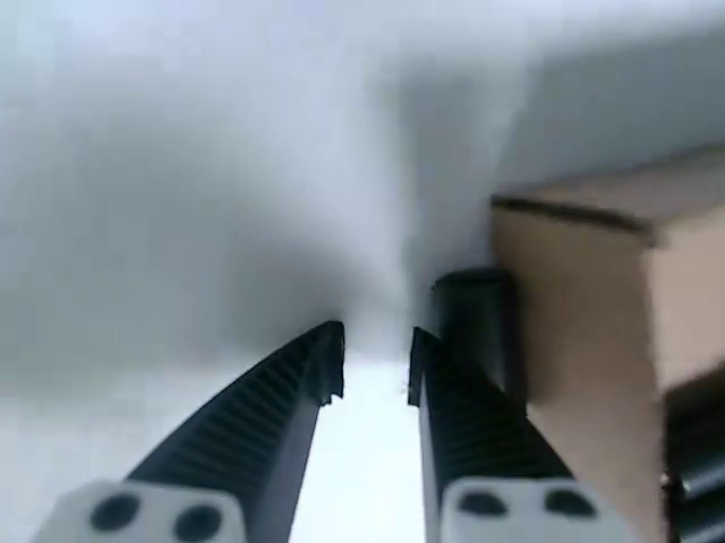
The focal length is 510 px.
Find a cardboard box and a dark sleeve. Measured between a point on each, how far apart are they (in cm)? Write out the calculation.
Cardboard box: pixel (589, 294), depth ~ 10.2 cm
Dark sleeve: pixel (470, 322), depth ~ 12.0 cm
Offset across the image ~ 2.2 cm
Depth offset = 12.0 - 10.2 = 1.8 cm
Total distance = sqrt(offset across the image**2 + depth offset**2) = sqrt(2.2**2 + 1.8**2) = 2.8 cm
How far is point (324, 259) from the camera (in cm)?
11.3
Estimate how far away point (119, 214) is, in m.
0.101
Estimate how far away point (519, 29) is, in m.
0.109
